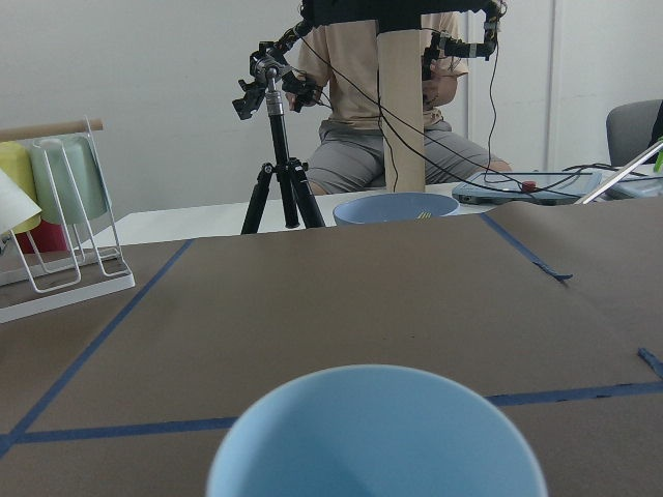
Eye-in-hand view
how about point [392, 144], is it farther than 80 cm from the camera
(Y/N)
Y

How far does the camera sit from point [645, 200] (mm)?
641 mm

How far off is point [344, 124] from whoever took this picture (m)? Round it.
1.63 m

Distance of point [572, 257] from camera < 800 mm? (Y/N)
Y

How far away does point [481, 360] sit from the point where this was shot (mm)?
325 mm

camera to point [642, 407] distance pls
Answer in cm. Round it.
27 cm

